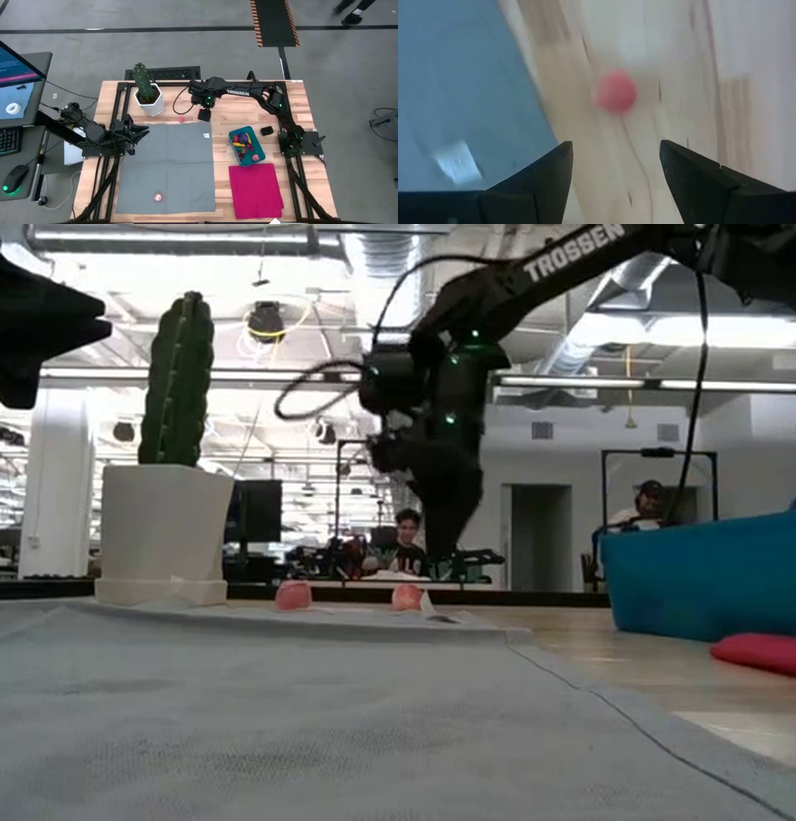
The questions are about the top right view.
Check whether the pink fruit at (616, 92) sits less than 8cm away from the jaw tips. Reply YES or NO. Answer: YES
